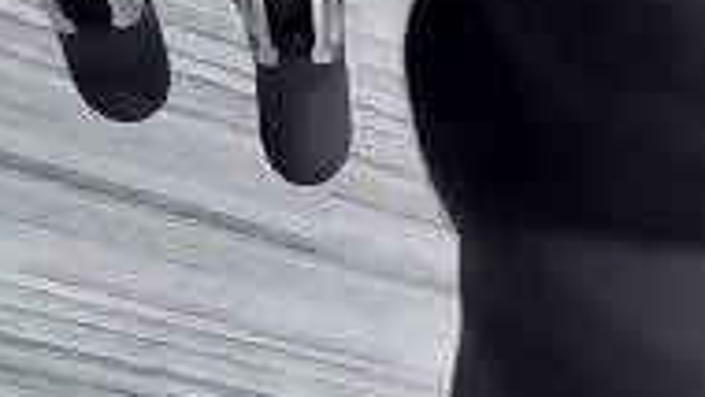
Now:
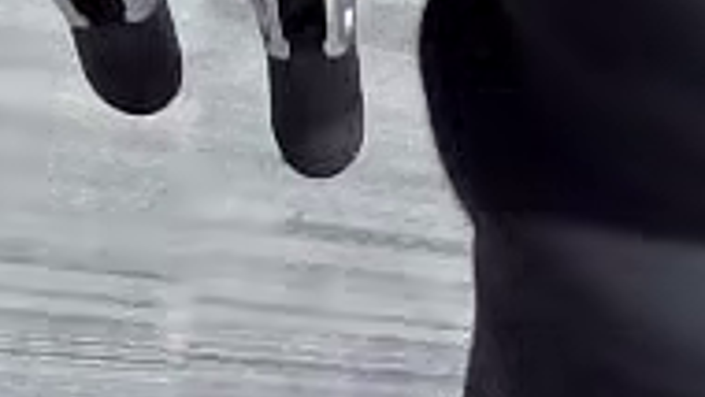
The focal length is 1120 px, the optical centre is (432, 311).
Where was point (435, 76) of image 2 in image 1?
on the gripper
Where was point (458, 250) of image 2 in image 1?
hidden
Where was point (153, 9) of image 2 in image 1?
on the gripper
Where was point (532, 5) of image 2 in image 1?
on the gripper
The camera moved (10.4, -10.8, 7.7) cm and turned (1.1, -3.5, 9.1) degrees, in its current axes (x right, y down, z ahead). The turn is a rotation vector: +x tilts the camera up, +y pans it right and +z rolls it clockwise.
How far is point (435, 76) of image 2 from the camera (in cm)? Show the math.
Same point in image 1: it moves with the camera, so can't triangulate
Estimated depth ≈ 8.5 cm
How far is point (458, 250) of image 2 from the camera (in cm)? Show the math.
Same point in image 1: hidden, so can't triangulate
Estimated depth ≈ 66.1 cm
